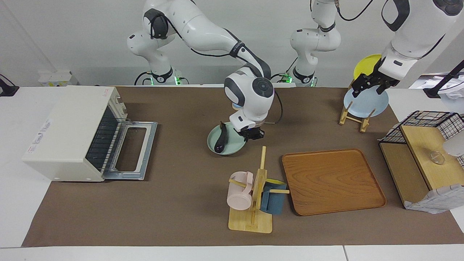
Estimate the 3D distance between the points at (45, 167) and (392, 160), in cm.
136.0
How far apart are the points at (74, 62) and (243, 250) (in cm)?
190.9
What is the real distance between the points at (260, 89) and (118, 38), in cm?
142.9
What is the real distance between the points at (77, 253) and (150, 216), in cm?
25.6
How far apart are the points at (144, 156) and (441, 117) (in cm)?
120.6
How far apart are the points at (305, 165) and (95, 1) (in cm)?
160.7
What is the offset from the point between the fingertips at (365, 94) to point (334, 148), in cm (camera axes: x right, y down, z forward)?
-1.0, 21.3, 22.6
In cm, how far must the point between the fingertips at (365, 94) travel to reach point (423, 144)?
32.7
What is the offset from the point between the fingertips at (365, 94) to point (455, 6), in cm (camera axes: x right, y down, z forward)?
0.7, -13.8, -30.9
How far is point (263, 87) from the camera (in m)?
0.668
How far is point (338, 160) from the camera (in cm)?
98.7
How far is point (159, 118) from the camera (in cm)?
111.1
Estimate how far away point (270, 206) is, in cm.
68.5
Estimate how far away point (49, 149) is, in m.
0.760
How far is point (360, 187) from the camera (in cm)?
91.6
